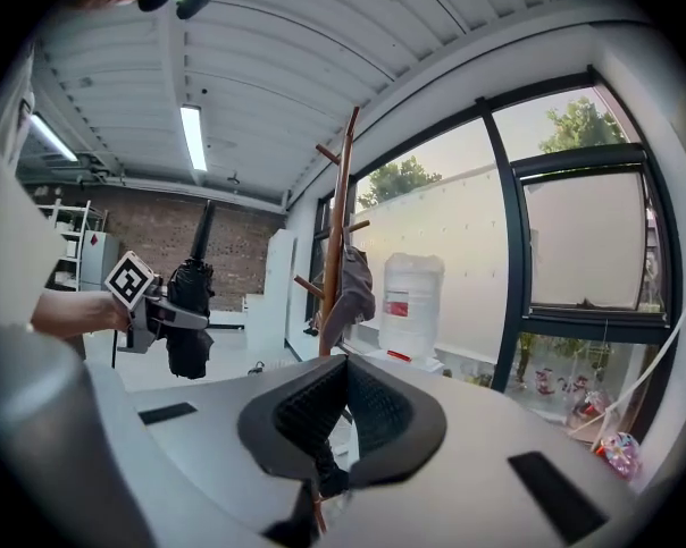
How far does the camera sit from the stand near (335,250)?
About 0.430 m from the camera.
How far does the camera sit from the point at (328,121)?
About 1.539 m from the camera.
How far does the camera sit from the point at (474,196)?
About 0.909 m from the camera.
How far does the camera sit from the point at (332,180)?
About 2.302 m from the camera.
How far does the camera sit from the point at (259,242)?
About 3.324 m from the camera.
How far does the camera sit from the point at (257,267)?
About 3.316 m from the camera.
